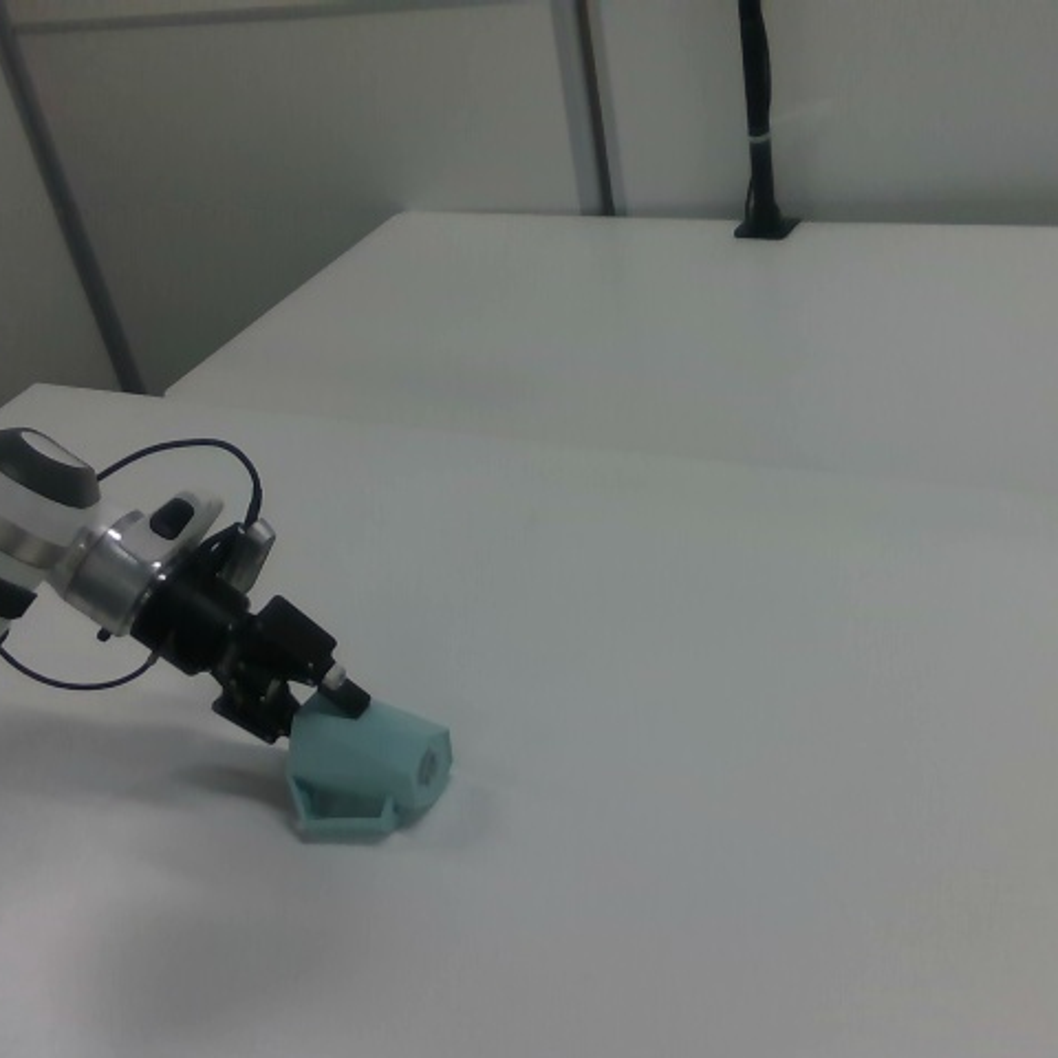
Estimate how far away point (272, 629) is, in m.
0.97
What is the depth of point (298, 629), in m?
0.99
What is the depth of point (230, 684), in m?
1.02
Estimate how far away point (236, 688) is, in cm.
102.5
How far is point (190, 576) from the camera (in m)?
1.01
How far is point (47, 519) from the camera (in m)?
0.91
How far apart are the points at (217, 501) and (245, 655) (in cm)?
12.4
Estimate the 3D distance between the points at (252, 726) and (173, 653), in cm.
9.8
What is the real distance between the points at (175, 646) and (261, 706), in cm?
8.3
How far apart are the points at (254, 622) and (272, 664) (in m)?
0.04
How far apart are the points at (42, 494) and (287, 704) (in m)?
0.26
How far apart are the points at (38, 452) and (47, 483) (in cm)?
2.6
